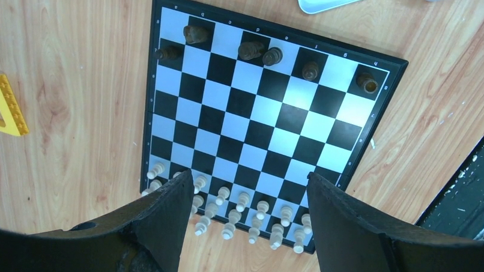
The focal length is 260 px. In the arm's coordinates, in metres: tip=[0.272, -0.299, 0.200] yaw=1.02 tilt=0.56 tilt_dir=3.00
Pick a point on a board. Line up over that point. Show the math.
Board: pixel (254, 125)
Going straight down, the gripper lands at: (285, 108)
Offset right in the picture: about -0.037 m
Offset up in the picture: about -0.024 m
Picture right, in the arm's axes = (cos(yaw), sin(yaw)) = (cos(1.02), sin(1.02)) = (0.523, 0.852)
Picture up, in the arm's axes = (-sin(yaw), cos(yaw)) = (-0.852, 0.523)
Move = offset right * picture right + offset up * picture up = -0.037 * (0.523, 0.852) + (-0.024) * (-0.852, 0.523) = (0.001, -0.044) m
Target = tip + move = (0.272, -0.299) + (0.001, -0.044) = (0.273, -0.343) m
Distance to move = sqrt(0.001^2 + (-0.044)^2) = 0.044 m
Lined up before moving (within 0.02 m)? 0.044 >= 0.02, so no
